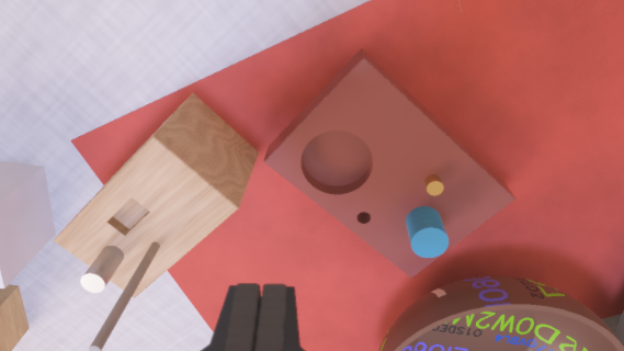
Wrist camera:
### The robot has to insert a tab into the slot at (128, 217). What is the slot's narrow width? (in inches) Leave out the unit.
0.4

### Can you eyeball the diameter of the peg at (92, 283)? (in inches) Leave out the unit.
0.4

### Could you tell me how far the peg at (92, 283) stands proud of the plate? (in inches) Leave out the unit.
0.8

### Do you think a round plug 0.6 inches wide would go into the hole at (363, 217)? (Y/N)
N

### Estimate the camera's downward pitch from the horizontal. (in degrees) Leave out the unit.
61

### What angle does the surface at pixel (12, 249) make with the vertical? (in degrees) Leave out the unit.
0

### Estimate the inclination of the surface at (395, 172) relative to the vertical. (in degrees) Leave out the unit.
90

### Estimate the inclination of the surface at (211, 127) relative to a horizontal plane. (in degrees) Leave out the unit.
90

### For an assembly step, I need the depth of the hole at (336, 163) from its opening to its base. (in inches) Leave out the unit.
0.4

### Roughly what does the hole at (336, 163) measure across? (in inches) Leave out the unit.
1.5

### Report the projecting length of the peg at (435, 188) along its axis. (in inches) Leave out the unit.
0.3

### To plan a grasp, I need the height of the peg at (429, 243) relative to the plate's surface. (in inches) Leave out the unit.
0.8

